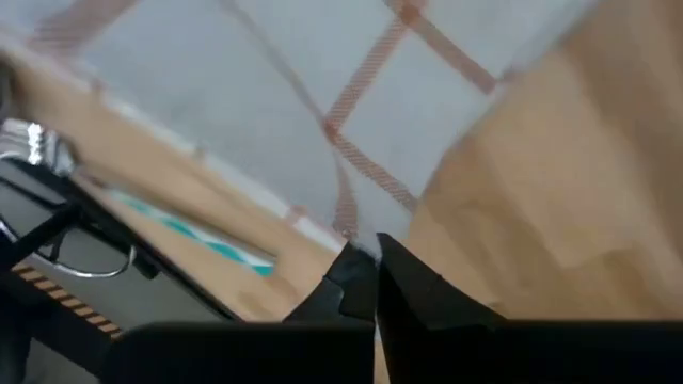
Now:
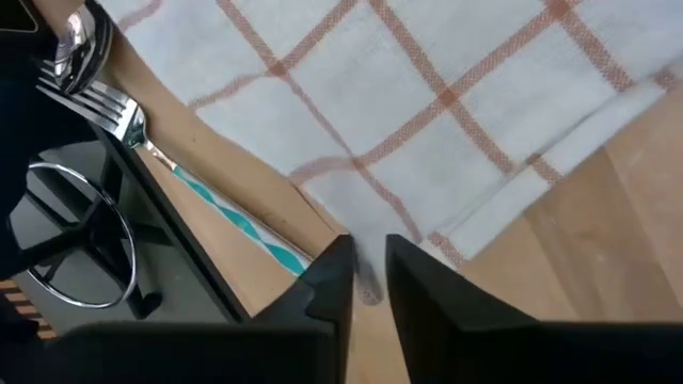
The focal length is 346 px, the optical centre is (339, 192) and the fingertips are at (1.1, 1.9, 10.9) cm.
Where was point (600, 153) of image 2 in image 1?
[468, 139]
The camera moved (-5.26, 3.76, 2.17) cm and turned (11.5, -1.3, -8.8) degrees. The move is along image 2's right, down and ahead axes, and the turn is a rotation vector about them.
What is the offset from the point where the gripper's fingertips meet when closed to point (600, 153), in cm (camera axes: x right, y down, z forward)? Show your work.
Match in image 1: (468, 139)
Lens distortion: small
With the camera's turn undone = (468, 139) rotated by (-11.5, 1.3, 8.8) degrees = (478, 229)
Shift in x = 478 - 600 = -122 px
Pixels from centre = 478 - 339 = 139 px
Depth = (focal length · move right - pixels from centre · move ahead) / shift = (346 · (-5.26) - 139 · 2.17) / (-122) = (-1819.96 - 301.63) / (-122) = -2121.59 / (-122) = 17.4 cm
Right of the camera ≈ 13.3 cm
Down from the camera ≈ -2.0 cm
From the fingertips = (right, down, depth) - fingertips = (13.3, -2.0, 17.4) - (1.1, 1.9, 10.9) = (12.2, -3.9, 6.5) cm
Between the fingers? no
